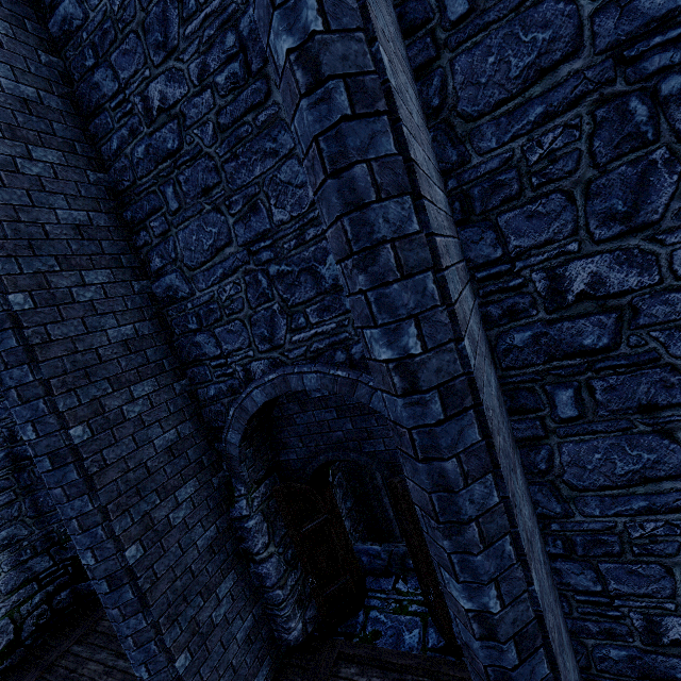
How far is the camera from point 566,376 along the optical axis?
10.00 feet

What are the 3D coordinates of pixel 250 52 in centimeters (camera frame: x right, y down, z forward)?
(-91, -293, 346)

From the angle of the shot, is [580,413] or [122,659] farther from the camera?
[122,659]

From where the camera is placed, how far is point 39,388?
351 centimetres

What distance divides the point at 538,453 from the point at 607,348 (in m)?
1.17

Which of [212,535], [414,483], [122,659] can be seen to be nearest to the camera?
[414,483]

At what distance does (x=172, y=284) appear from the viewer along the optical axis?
4.68m

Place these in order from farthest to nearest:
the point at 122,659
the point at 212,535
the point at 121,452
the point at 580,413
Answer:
the point at 122,659, the point at 212,535, the point at 121,452, the point at 580,413

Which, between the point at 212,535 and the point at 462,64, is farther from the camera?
the point at 212,535

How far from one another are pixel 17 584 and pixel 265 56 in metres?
10.9

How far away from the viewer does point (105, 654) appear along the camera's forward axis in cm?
651

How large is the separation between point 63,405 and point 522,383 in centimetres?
469

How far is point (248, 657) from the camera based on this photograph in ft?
15.8

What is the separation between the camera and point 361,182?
61.4 inches

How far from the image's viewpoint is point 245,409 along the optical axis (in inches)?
181

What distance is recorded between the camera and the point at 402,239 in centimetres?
163

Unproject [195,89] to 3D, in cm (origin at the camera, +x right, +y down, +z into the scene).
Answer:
(-163, -281, 381)

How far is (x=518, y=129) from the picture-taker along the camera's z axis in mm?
2744

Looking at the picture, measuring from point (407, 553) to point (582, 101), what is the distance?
6.99 meters

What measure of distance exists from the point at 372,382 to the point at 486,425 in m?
1.95

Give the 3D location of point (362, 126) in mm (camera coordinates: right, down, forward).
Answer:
(100, -980, 1556)

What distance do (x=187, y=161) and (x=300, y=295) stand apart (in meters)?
2.14

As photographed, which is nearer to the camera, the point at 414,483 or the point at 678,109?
the point at 414,483
